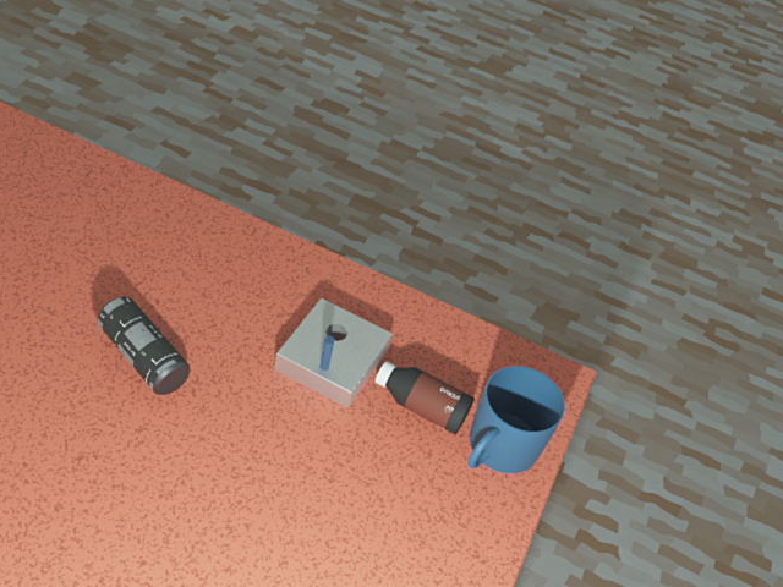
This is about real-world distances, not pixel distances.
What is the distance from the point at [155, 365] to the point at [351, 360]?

9.5 inches.

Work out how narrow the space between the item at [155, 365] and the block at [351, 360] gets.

4.2 inches.

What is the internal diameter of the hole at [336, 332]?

1.1 inches.

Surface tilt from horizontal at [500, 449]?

88 deg.

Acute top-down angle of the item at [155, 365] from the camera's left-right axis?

48 deg.

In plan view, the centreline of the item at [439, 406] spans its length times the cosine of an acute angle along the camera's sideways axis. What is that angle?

28 deg.

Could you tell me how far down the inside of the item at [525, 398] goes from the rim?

3.6 inches.

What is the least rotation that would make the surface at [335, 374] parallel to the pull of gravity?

89 deg.

